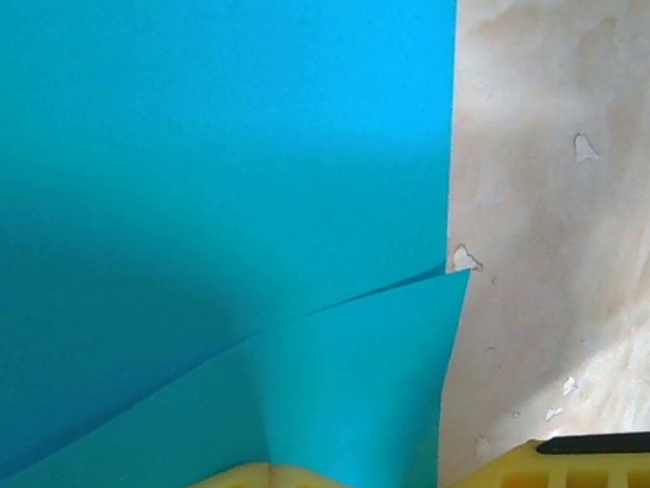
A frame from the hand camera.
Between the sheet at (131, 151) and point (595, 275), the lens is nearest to the sheet at (131, 151).
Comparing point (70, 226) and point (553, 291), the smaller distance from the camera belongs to point (70, 226).
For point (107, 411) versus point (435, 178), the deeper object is point (435, 178).
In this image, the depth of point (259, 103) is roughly 0.077 meters.
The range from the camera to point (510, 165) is 0.127 meters.
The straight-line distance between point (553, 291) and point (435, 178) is 0.067 meters.
